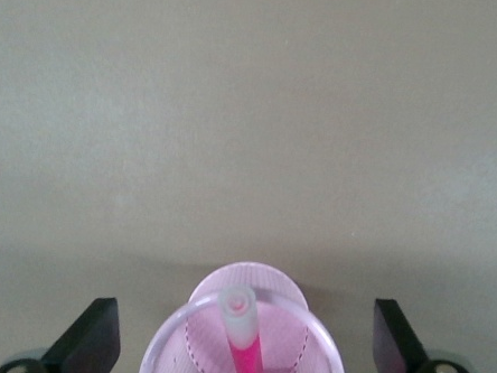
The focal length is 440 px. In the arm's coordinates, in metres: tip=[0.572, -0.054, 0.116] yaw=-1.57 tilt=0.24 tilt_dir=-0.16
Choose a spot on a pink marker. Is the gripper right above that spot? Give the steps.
Pink marker: pixel (237, 300)
Where the gripper would land: (247, 321)
Offset right in the picture ≈ -0.004 m
Offset up in the picture ≈ 0.008 m
Picture right, in the arm's axes = (cos(yaw), sin(yaw)) = (cos(-1.57), sin(-1.57)) = (0.001, -1.000)
Picture up, in the arm's axes = (-sin(yaw), cos(yaw)) = (1.000, 0.001)
Move = offset right × picture right + offset up × picture up = -0.004 × (0.001, -1.000) + 0.008 × (1.000, 0.001) = (0.008, 0.004) m
Goal = tip + move = (0.572, -0.054) + (0.008, 0.004) = (0.580, -0.050) m
Distance to move = √(0.008² + 0.004²) = 0.009 m
Lined up (within 0.02 m)? 0.009 < 0.02, so yes
